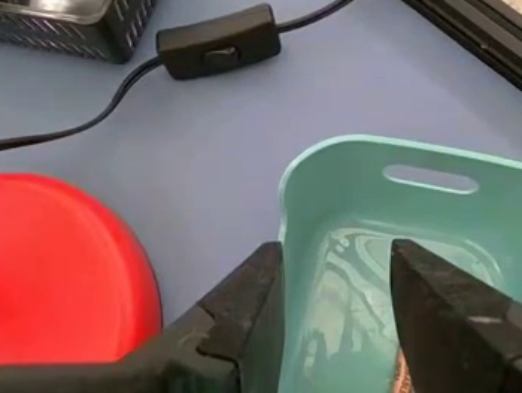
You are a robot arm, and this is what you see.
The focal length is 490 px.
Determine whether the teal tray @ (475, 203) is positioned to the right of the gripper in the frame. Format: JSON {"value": true}
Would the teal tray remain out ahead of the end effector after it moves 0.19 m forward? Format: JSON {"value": false}
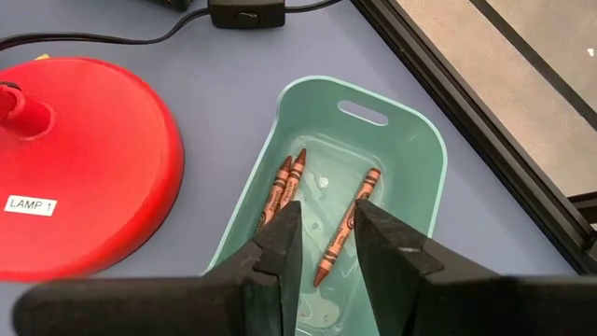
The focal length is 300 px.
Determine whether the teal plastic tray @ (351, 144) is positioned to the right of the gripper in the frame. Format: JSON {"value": true}
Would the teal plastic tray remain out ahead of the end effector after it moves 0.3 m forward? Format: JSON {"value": false}
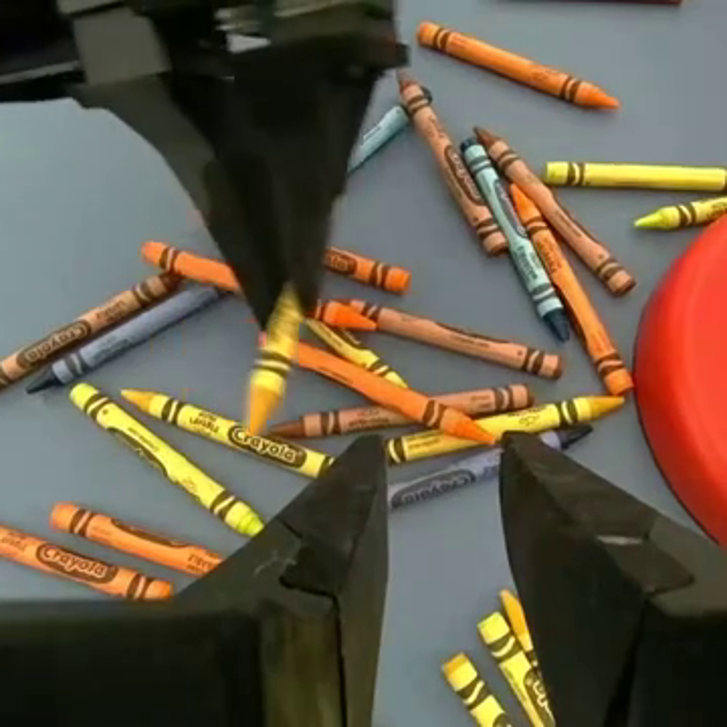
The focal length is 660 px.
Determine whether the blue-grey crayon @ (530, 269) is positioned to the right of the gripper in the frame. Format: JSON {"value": true}
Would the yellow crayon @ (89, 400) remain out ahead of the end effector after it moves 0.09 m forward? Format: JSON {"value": true}
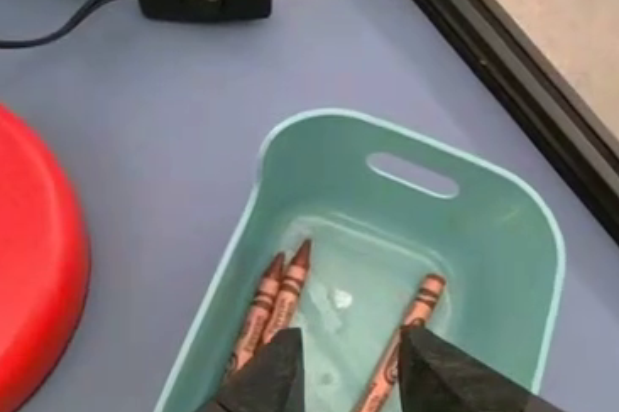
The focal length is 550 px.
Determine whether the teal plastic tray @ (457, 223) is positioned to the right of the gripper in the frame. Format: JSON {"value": true}
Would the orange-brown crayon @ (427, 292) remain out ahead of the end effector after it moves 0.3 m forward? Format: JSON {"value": false}
